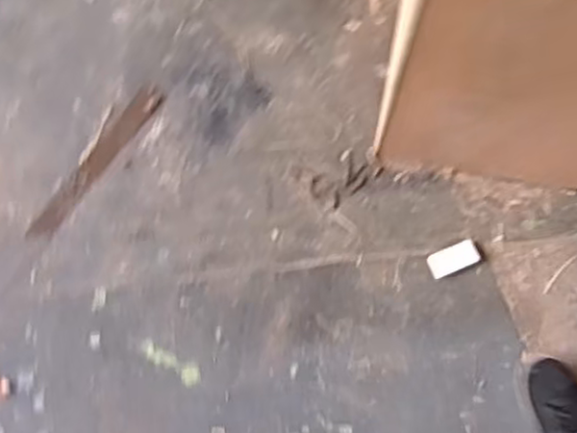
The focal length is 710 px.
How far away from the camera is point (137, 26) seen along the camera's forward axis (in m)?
1.398

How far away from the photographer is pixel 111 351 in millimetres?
1295

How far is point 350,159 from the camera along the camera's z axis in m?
1.325

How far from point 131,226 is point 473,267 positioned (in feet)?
2.080

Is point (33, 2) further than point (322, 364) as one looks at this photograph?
Yes

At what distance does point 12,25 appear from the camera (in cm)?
140.3

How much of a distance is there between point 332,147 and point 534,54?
557 mm

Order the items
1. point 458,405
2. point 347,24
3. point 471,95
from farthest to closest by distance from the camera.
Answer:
1. point 347,24
2. point 458,405
3. point 471,95

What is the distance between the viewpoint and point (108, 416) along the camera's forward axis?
127.1cm

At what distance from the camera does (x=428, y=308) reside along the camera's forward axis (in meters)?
1.278

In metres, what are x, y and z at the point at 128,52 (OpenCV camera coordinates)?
(-0.312, -0.320, 1.392)

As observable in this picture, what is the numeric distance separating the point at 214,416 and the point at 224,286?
23.0 centimetres

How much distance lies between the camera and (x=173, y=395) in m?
1.274

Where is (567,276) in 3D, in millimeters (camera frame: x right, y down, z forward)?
(510, 110, 1281)

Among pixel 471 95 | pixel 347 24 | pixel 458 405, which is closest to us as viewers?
pixel 471 95

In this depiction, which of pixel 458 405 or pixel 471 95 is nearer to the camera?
pixel 471 95

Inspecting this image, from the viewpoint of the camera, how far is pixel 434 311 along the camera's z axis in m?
1.277

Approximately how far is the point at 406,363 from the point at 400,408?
0.079 metres

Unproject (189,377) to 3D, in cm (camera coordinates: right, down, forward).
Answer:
(-17.6, 28.8, 127.9)

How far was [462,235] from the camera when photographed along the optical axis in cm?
129.8

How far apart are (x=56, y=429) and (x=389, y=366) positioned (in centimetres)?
59.8

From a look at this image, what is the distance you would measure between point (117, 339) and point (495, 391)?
2.244 feet
